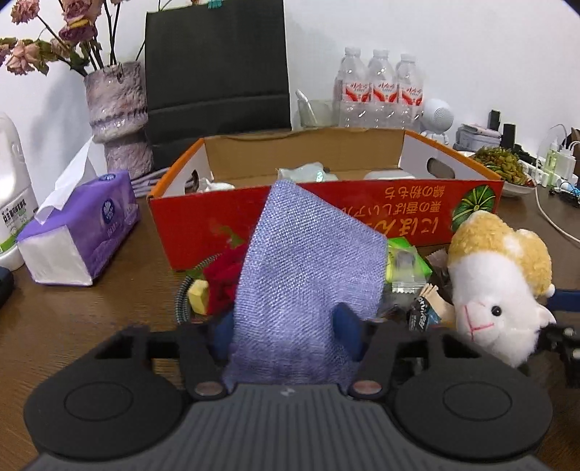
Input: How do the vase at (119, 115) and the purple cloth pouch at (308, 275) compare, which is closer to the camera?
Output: The purple cloth pouch is the nearer one.
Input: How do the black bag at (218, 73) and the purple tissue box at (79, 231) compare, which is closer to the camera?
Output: The purple tissue box is the nearer one.
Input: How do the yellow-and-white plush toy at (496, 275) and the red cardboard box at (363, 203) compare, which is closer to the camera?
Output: The yellow-and-white plush toy is the nearer one.
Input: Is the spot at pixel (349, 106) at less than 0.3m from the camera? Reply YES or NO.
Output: NO
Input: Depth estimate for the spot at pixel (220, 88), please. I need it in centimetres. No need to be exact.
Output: The spot at pixel (220, 88) sits about 40cm away.
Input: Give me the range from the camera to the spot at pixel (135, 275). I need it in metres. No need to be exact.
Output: About 0.22m from the camera.
